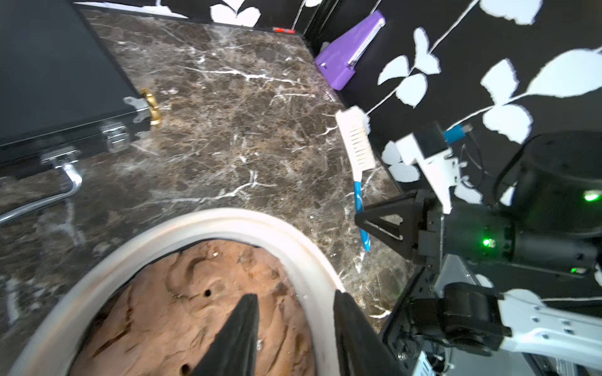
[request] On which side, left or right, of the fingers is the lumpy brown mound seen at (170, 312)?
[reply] Easy: left.
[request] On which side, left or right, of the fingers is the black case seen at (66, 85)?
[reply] Easy: left.
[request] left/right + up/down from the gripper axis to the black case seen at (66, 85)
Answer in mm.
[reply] It's 261 millimetres to the left and 72 millimetres up.
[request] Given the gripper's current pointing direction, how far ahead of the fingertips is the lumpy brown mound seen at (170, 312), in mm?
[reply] About 42 millimetres.
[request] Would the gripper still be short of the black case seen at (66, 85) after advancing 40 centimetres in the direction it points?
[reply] No
